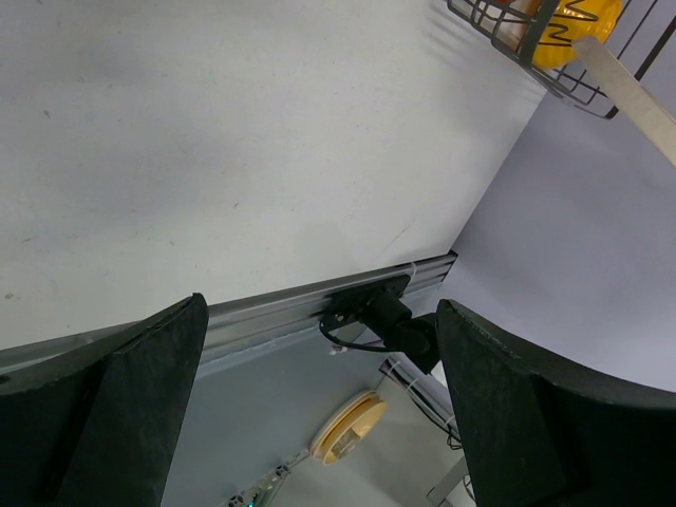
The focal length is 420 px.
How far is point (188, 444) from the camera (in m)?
0.531
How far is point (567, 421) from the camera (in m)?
0.064
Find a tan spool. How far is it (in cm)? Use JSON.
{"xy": [360, 414], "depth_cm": 91.2}
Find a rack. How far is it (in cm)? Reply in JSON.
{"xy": [646, 21], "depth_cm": 55.8}
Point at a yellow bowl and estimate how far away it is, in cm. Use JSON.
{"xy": [576, 20], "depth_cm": 43.1}
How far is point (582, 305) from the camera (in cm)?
71.0
